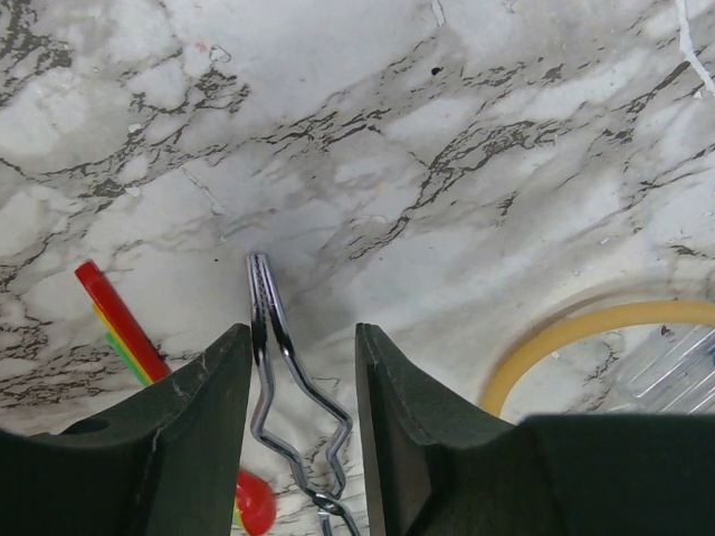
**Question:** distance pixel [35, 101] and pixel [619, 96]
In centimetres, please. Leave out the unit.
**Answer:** 14.8

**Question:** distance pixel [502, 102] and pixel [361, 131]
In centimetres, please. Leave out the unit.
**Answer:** 3.7

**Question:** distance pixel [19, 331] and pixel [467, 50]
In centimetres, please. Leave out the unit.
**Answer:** 15.7

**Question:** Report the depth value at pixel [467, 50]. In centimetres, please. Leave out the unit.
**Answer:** 12.0

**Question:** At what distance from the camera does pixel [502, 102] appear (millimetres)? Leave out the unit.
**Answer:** 127

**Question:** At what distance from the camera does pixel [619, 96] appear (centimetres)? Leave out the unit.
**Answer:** 13.0

